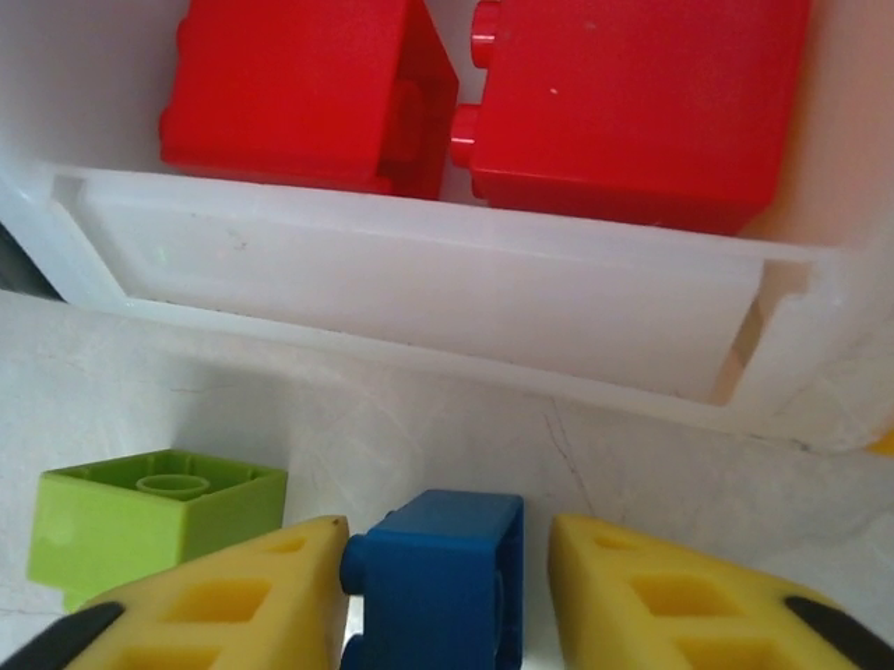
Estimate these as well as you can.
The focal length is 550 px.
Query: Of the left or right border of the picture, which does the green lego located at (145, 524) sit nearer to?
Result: left
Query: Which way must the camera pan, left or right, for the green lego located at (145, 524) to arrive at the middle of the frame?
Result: left
